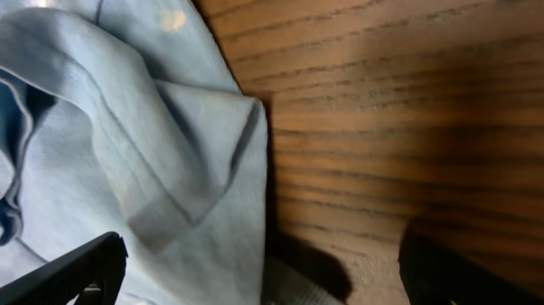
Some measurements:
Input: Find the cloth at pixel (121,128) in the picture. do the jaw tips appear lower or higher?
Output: Lower.
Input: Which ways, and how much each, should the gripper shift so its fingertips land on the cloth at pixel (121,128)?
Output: Left 4.7 cm, up 3.4 cm and forward 1.9 cm.
